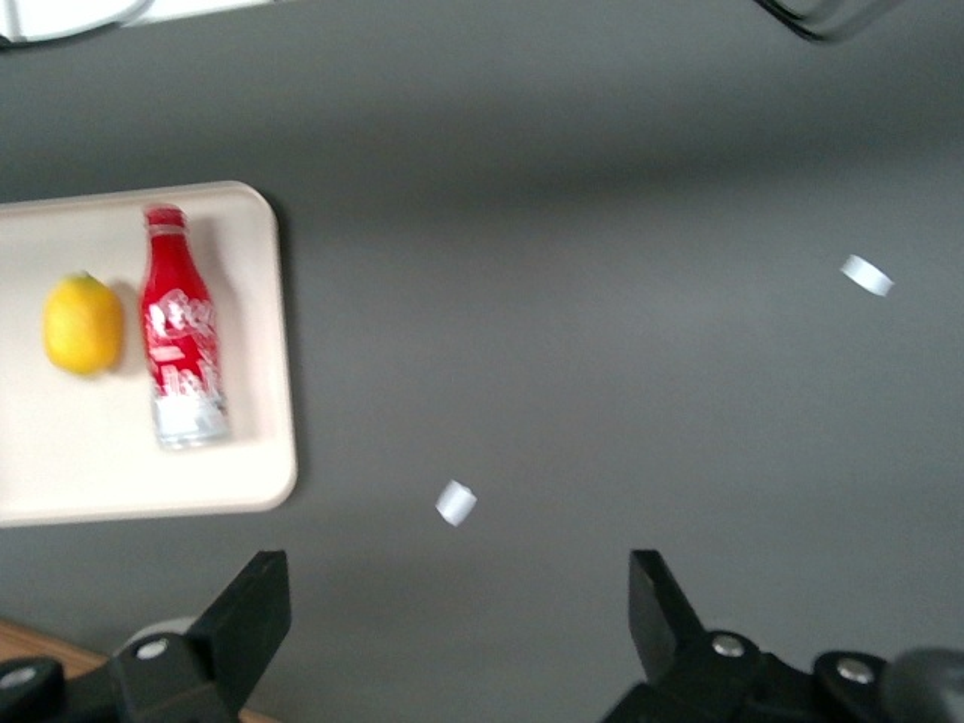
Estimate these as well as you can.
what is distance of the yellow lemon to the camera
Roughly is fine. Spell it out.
four hundred forty-one millimetres
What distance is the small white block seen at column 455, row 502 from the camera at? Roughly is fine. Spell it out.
four hundred seventy-three millimetres
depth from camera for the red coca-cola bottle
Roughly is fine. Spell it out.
four hundred forty-three millimetres
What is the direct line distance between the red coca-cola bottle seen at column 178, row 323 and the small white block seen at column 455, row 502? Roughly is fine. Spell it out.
two hundred fifty-eight millimetres
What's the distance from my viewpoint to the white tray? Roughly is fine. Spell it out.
four hundred eighty-three millimetres
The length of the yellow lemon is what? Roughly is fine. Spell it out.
seventy-nine millimetres
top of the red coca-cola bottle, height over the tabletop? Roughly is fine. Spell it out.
forty-three millimetres
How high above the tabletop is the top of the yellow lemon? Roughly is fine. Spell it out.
fifty-four millimetres
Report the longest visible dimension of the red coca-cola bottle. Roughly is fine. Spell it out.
one hundred ninety-one millimetres
